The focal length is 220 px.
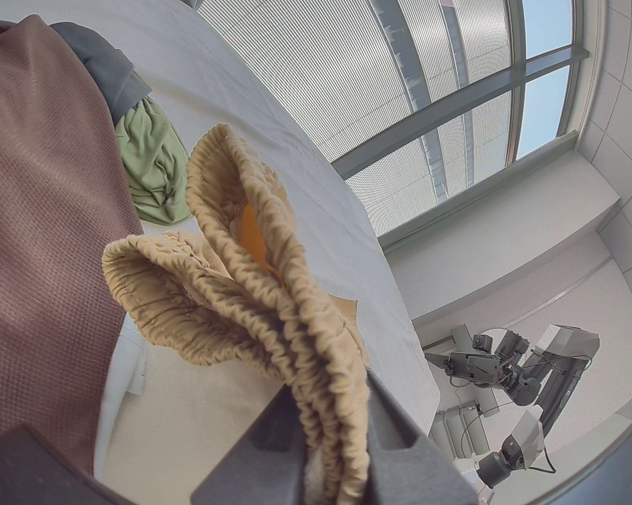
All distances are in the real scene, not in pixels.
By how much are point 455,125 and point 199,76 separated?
170.9 cm

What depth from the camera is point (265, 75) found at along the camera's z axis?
2.996 ft

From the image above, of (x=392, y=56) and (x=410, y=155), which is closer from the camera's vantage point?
(x=392, y=56)

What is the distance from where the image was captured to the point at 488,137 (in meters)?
1.477

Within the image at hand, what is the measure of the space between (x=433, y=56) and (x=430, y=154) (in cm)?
74.3

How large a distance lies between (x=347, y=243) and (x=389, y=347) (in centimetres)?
36.0

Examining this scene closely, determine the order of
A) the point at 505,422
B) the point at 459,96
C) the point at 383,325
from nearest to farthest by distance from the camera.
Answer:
the point at 383,325
the point at 459,96
the point at 505,422

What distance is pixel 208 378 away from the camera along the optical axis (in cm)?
17.1

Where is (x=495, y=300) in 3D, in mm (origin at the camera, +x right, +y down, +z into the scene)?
(2068, 573, 2103)

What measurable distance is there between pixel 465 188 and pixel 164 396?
8.313 ft

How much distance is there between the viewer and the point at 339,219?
82.5 cm

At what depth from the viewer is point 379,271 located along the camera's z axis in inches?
40.20

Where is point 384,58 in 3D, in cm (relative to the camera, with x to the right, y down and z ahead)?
(35.7, -104.9, 93.5)

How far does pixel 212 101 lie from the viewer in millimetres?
368

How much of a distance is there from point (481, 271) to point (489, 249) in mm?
227

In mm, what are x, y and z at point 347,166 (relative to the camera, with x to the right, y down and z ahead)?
(218, -601, 1498)

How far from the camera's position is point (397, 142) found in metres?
1.350

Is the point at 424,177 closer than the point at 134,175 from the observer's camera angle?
No

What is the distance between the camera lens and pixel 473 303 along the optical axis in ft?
7.116

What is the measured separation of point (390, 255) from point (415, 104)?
56.36 inches

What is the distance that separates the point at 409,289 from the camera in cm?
206.4

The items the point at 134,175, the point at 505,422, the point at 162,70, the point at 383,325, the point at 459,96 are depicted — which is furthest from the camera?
the point at 505,422

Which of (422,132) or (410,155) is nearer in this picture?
(422,132)
